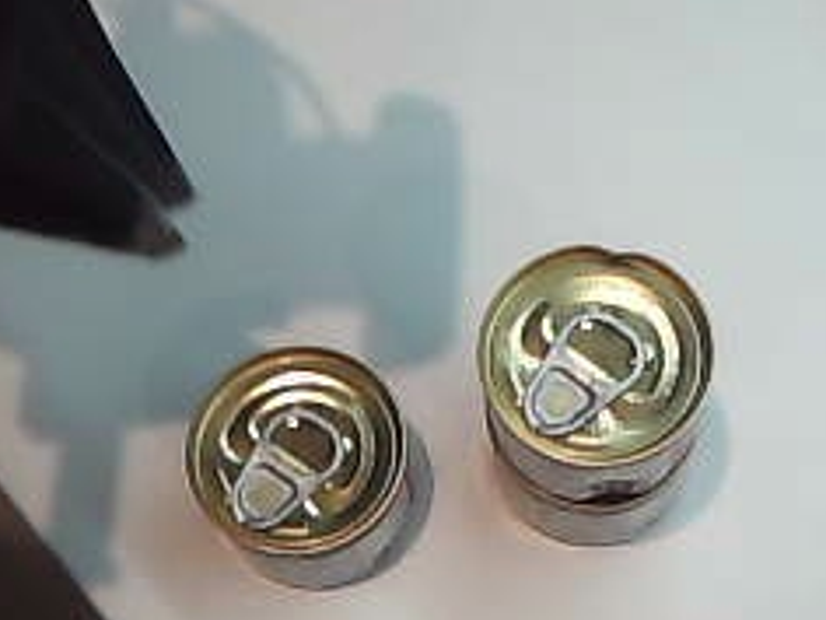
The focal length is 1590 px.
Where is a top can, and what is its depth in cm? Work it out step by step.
Pixel: (593, 338)
Edge pixels: (596, 250), (596, 499)
Size in pixels = 499 - 250 = 249 px
Actual size: about 5.8 cm
Distance from the camera = focal length * actual size / size in pixels = 1590 * 5.8 / 249 = 37.0 cm
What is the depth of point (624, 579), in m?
0.417
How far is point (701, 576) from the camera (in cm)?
41.7
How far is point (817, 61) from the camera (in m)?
0.469
